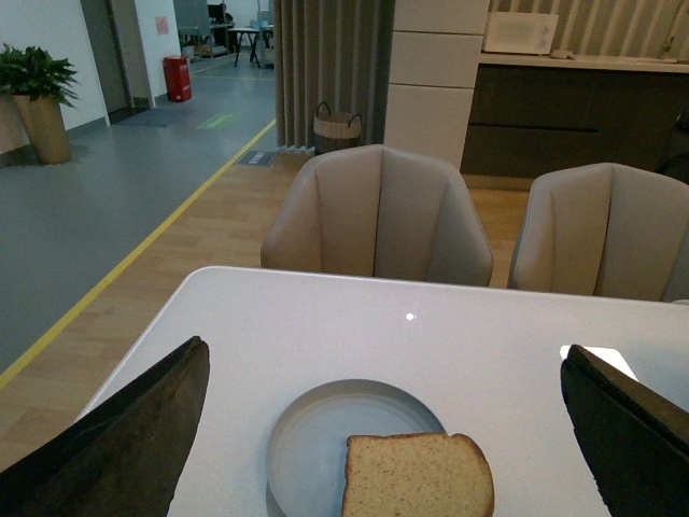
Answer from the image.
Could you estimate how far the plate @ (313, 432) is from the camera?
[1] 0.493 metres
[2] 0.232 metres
1
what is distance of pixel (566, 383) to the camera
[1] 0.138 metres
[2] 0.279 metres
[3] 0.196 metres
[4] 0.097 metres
4
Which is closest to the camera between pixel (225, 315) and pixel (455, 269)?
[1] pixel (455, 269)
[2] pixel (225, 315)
2
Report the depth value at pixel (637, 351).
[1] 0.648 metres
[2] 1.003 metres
1
